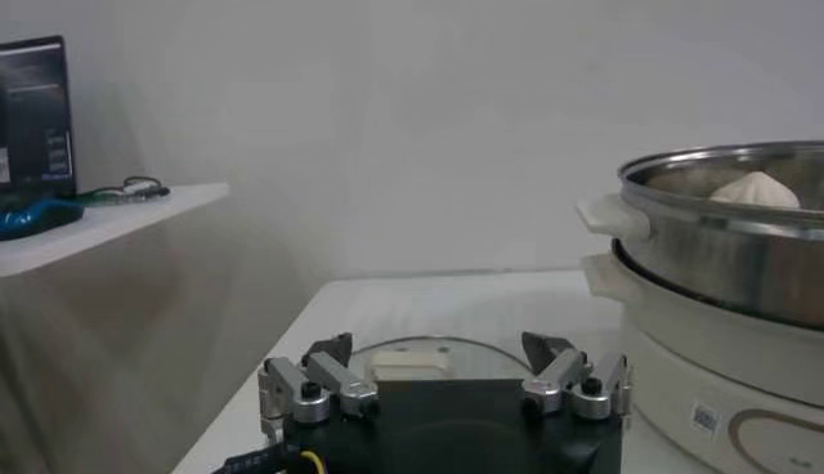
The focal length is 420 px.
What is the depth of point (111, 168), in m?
0.800
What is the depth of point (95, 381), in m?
0.975
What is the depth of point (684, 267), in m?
0.304
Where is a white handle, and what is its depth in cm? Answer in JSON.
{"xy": [610, 218], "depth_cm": 34.8}
